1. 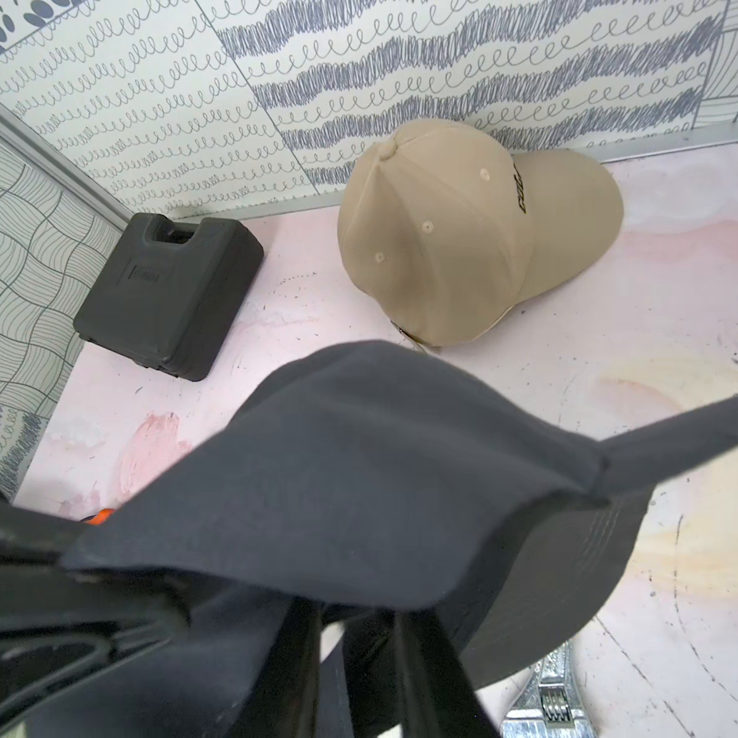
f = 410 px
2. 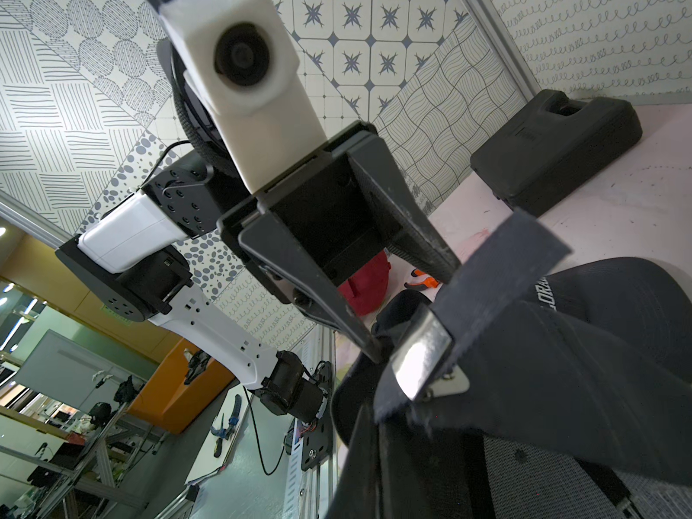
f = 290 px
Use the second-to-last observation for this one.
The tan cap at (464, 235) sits 12 in from the camera.
